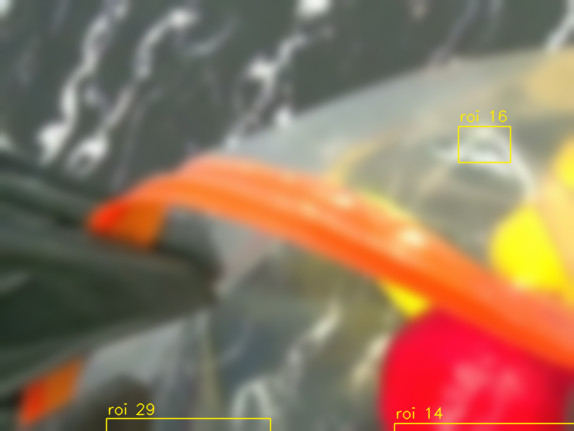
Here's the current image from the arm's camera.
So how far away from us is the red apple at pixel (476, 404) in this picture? 8.9 inches.
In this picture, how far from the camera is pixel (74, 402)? 5.1 inches.
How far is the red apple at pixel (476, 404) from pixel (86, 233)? 4.6 inches.
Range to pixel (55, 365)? 7.2 inches.
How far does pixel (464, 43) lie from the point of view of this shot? 16.4 inches.
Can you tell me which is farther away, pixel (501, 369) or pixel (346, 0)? Pixel (346, 0).
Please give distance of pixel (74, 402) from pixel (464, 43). 13.1 inches.
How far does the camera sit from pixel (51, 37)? 24.6 inches.
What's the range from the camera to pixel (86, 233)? 6.7 inches.
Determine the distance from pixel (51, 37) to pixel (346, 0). 9.8 inches.
